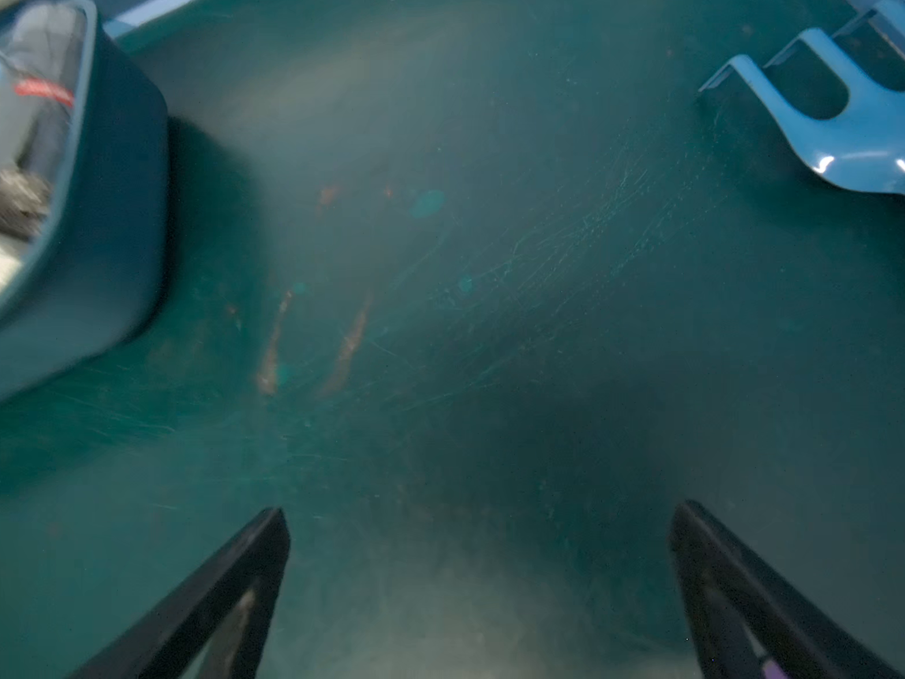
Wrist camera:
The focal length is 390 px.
Question: What do the fingertips have to move, sideways, up/down and forward/back, to reach the glossy blue garden fork at (879,125)? I need it in cm. Format: JSON Use signs: + is right and up and forward.
Answer: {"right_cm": 15.7, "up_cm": 8.3, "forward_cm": 10.4}

